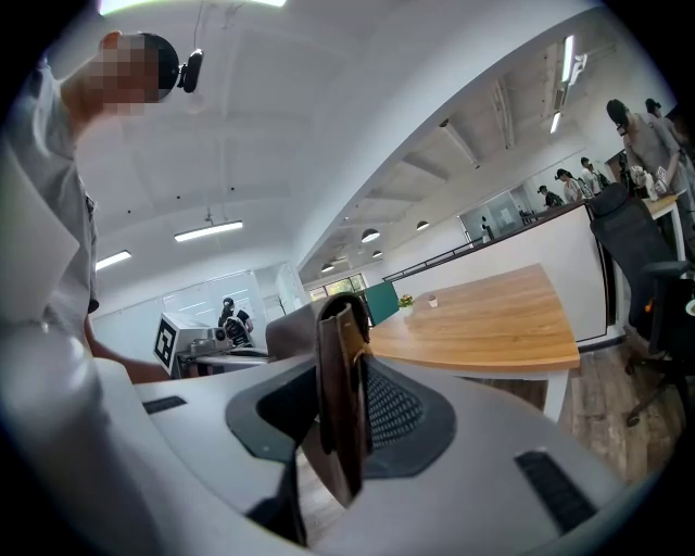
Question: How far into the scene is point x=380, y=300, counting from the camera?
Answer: 7.3 feet

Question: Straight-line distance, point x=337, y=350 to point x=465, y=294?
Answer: 3.7 feet

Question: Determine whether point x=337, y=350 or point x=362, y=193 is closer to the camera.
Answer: point x=337, y=350

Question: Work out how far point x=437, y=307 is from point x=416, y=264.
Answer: 22.8 feet

